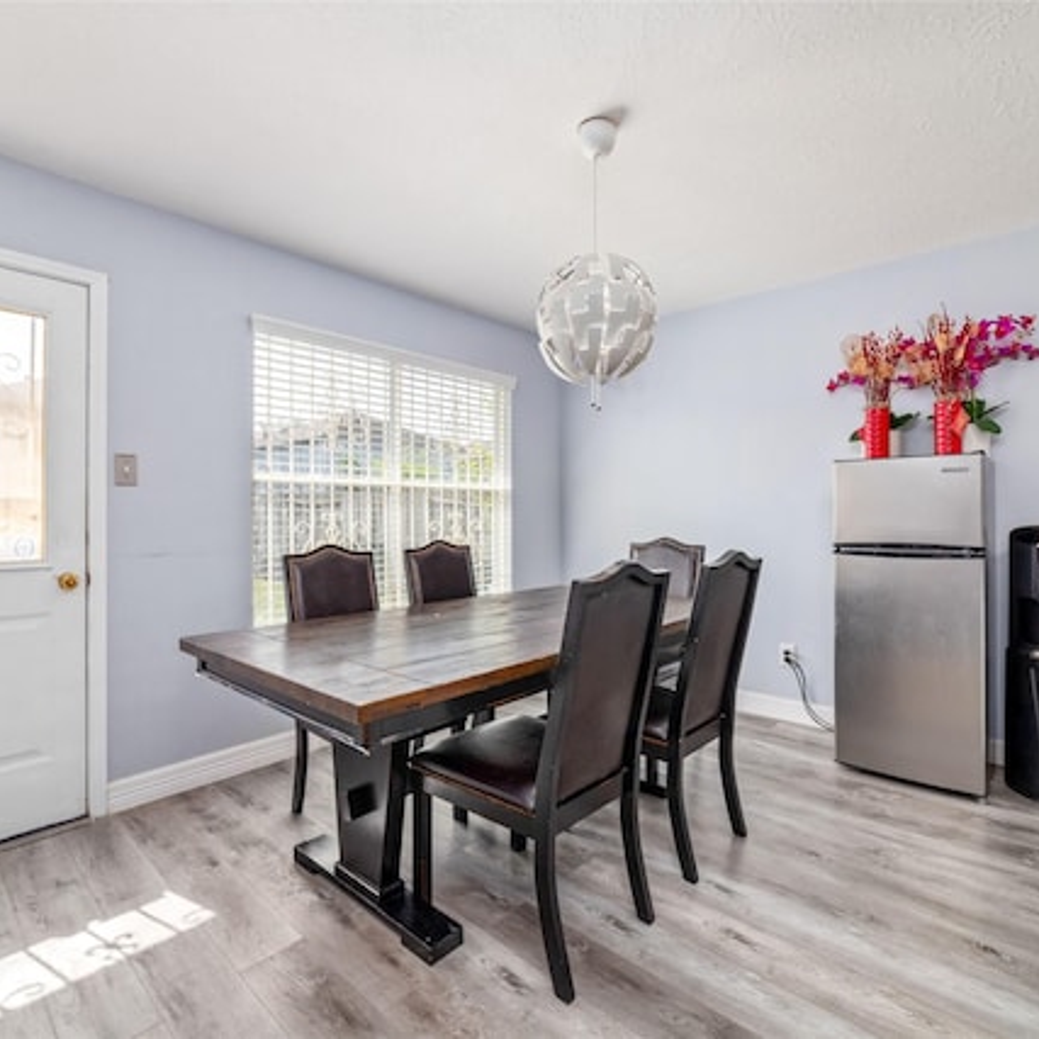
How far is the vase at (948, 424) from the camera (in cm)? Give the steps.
Edge pixels: (946, 398), (947, 455)
Real size ~ 26.5 cm
Size in pixels = sqrt((947 - 946)**2 + (455 - 398)**2) = 57 px
Focal length ~ 640 px
Depth = focal length * real size / size in pixels = 640 * 26.5 / 57 = 297.5 cm
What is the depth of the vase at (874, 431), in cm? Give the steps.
Edge pixels: (876, 405), (875, 459)
Real size ~ 26.4 cm
Size in pixels = sqrt((876 - 875)**2 + (459 - 405)**2) = 54 px
Depth = focal length * real size / size in pixels = 640 * 26.4 / 54 = 312.9 cm
